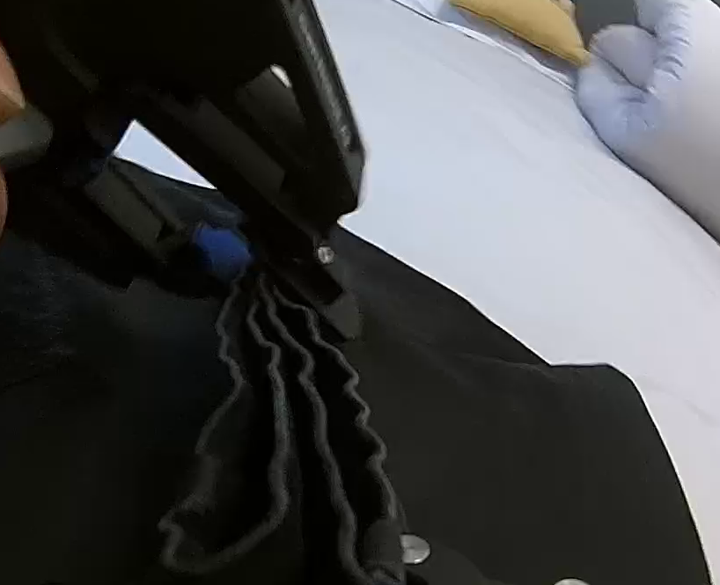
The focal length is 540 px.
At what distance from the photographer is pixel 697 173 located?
2.845ft

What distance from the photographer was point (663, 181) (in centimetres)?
91.0

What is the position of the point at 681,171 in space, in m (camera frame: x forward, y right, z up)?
(0.882, 0.612, 0.224)

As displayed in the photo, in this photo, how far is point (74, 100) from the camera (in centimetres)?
9.8

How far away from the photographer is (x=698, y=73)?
794 mm

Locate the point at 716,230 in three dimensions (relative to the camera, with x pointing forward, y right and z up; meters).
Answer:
(0.919, 0.718, 0.121)

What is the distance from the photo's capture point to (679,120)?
0.832 meters

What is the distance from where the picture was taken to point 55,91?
0.314 ft

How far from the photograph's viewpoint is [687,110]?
819mm

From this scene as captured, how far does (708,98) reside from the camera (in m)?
0.799

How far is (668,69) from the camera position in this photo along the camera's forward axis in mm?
833
